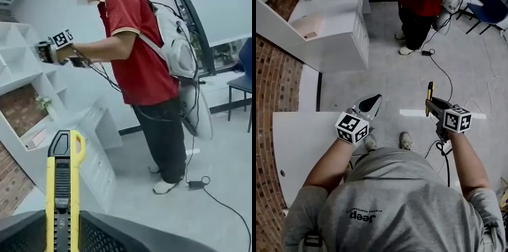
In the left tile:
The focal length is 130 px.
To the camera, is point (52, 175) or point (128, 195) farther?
point (128, 195)

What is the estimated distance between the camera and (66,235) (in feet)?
0.262

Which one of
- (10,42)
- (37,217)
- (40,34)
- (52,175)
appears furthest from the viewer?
(40,34)

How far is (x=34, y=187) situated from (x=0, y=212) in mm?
410

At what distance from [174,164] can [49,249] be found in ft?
3.550

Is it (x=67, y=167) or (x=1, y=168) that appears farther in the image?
(x=1, y=168)

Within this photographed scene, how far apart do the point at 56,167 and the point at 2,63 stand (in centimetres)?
72.4

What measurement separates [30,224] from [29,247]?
0.056 feet

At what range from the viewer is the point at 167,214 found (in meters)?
0.914

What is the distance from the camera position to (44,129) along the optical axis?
2.812 feet

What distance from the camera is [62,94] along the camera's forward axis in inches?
58.80

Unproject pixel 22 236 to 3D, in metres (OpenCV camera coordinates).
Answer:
(-0.056, 0.068, 0.047)

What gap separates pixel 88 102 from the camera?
1.737 meters

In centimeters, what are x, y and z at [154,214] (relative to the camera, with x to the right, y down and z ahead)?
(25.8, 63.4, 93.3)

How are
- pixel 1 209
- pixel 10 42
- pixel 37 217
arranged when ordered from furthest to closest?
pixel 10 42 > pixel 1 209 > pixel 37 217

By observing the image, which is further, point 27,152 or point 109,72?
point 109,72

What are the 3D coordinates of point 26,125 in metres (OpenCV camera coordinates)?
(-0.974, -0.040, 1.083)

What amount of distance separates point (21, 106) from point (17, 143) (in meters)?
0.592

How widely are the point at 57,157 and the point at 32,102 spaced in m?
1.515

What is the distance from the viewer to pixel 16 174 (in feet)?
2.720

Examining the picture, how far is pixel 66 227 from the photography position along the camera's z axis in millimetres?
81

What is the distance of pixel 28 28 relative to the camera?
1127mm

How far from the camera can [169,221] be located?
863 millimetres
